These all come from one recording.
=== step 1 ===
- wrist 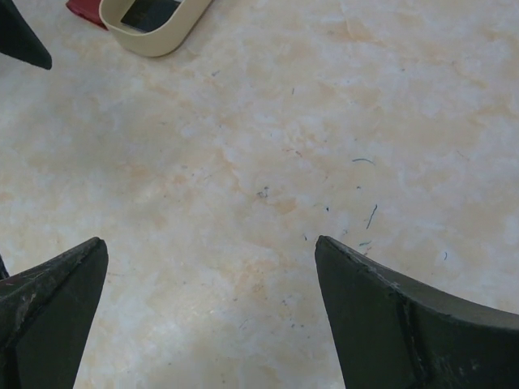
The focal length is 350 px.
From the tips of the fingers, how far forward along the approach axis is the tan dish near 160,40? 31 centimetres
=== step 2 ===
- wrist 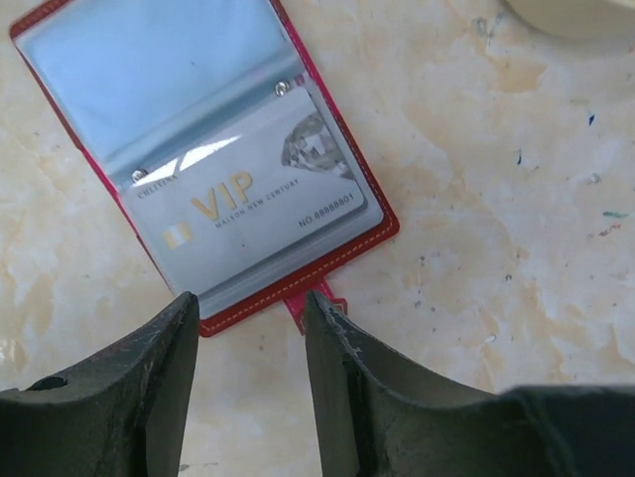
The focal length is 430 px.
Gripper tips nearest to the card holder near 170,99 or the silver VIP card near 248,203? The silver VIP card
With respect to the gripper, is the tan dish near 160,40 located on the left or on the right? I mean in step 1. Left
